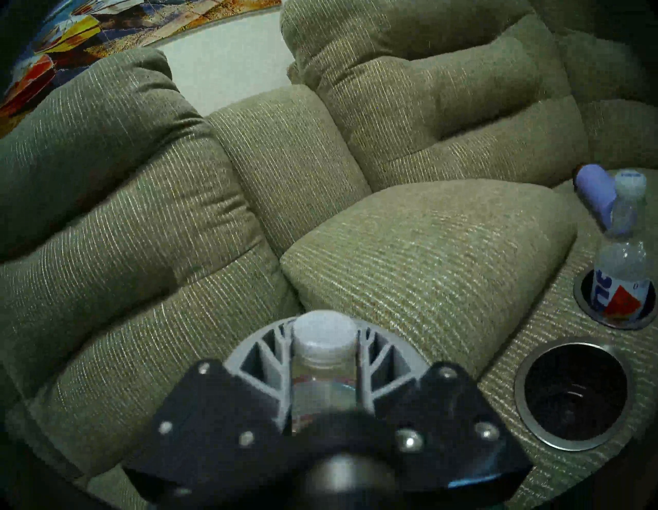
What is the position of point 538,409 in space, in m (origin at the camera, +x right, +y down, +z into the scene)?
(0.164, 0.121, 0.155)

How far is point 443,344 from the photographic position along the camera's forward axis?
182mm

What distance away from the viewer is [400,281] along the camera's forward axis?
0.223 metres

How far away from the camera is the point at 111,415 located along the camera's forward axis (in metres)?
0.302

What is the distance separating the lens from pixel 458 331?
185 millimetres

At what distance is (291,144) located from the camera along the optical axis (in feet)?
1.771

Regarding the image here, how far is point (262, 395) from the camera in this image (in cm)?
7.2

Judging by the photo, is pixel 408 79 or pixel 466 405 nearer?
pixel 466 405

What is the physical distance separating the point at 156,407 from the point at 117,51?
3.085 feet

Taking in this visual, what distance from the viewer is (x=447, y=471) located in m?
0.045

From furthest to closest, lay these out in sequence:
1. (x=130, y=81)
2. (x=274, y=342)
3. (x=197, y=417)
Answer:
(x=130, y=81), (x=274, y=342), (x=197, y=417)

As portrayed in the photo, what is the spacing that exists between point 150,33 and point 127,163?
60.5 cm

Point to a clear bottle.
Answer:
(321, 360)

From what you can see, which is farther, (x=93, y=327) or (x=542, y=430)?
(x=93, y=327)

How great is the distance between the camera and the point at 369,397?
0.236ft

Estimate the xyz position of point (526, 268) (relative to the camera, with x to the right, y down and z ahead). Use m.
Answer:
(0.186, 0.014, 0.212)

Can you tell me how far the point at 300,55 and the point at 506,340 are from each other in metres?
0.697

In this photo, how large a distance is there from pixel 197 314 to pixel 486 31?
922mm
